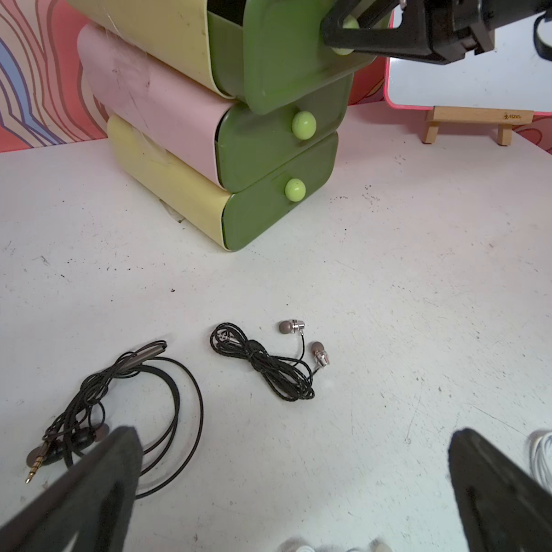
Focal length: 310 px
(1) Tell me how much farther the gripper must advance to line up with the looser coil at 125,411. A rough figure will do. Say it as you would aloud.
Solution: One hundred two millimetres
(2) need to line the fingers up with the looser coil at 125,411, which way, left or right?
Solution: Left
